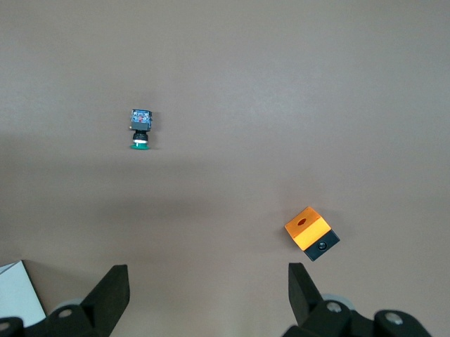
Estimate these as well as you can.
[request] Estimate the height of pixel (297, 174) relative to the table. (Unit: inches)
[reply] 0.0 inches
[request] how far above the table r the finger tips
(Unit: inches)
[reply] 16.6 inches
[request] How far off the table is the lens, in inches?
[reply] 22.6 inches
